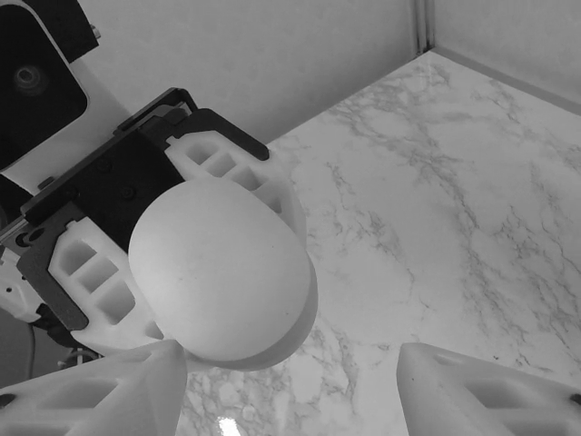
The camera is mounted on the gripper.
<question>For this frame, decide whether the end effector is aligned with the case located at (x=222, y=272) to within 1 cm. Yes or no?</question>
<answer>no</answer>
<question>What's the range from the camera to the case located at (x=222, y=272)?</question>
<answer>approx. 8.5 cm</answer>
